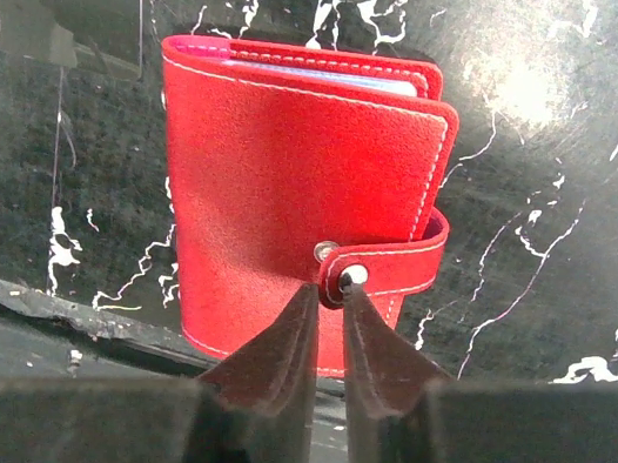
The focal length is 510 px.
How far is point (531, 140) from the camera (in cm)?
14.9
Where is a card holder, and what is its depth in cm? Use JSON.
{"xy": [308, 155], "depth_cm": 13.4}
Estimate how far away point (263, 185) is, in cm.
14.0
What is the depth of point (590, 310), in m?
0.18
